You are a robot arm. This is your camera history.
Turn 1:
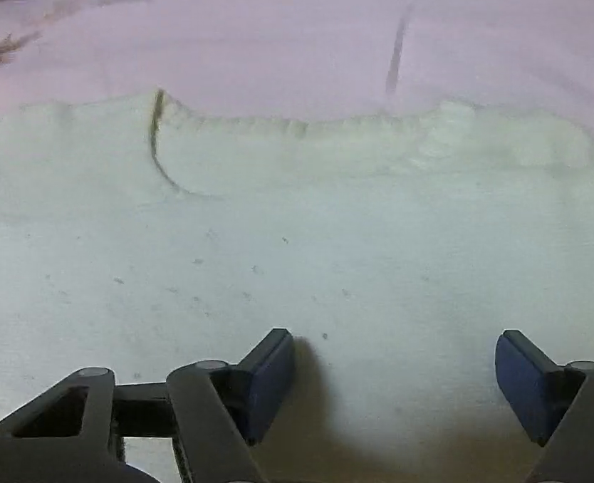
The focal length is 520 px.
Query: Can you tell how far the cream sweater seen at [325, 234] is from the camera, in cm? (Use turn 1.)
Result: 19.6 cm
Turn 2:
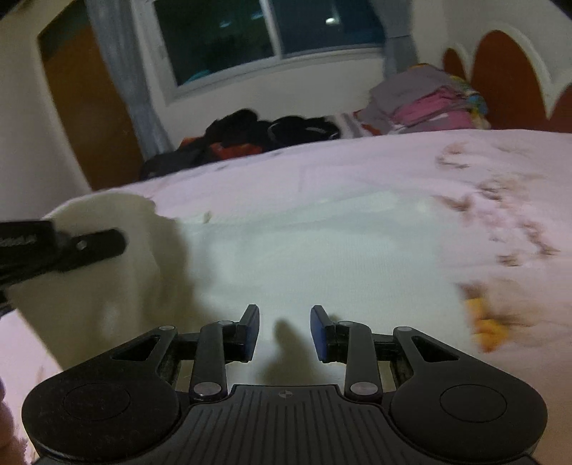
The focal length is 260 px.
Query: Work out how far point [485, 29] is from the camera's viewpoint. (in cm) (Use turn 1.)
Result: 28.8 cm
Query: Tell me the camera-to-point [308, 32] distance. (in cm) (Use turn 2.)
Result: 135.0 cm
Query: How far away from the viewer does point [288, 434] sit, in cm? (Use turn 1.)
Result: 14.9 cm
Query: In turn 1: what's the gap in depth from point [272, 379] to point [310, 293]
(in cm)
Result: 6.2 cm
